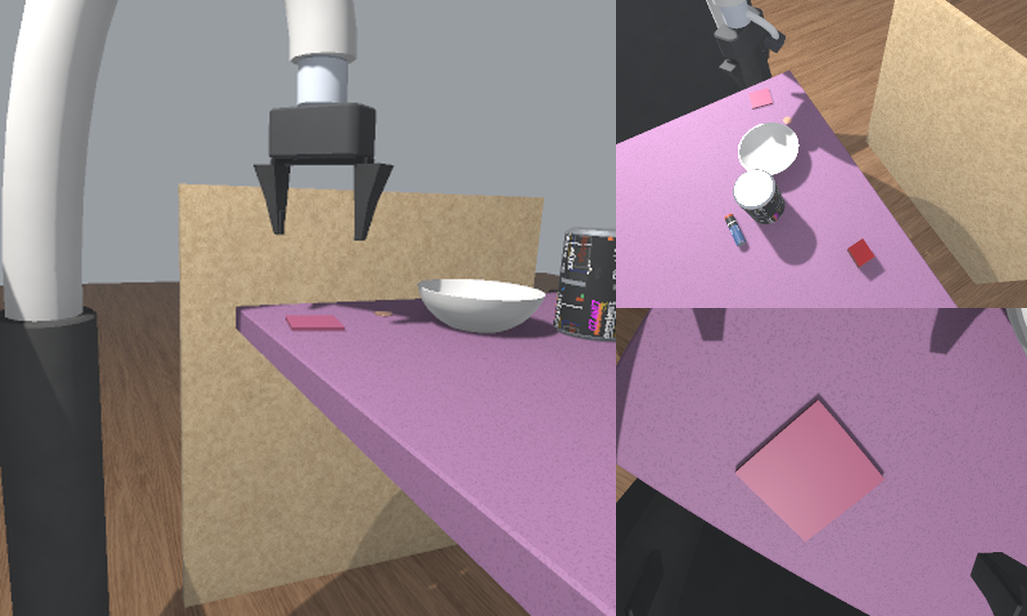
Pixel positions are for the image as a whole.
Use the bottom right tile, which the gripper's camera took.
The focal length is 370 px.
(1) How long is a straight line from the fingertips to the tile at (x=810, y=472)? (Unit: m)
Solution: about 0.087 metres
